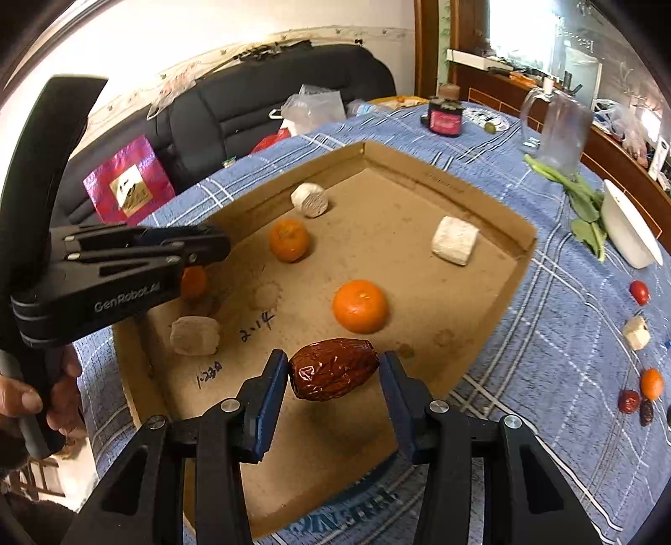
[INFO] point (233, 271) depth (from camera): 20 cm.
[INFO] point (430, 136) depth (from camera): 32 cm.
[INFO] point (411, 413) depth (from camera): 7 cm.
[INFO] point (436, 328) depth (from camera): 16 cm.
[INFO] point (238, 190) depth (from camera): 27 cm.
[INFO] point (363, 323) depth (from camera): 15 cm.
